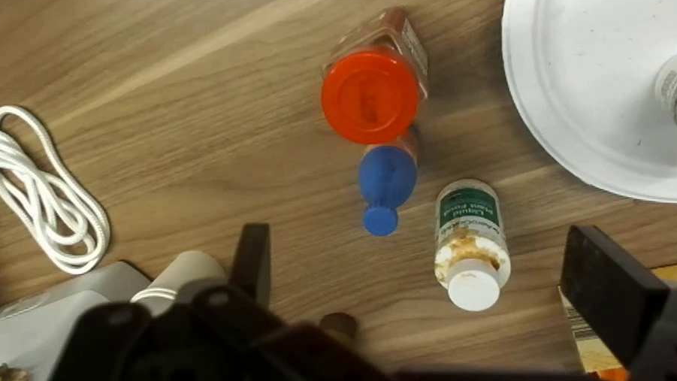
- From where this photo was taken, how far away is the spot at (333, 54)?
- I'd say 348 millimetres.
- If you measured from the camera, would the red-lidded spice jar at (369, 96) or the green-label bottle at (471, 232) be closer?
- That would be the red-lidded spice jar.
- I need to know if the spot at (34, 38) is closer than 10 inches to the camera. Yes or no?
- No.
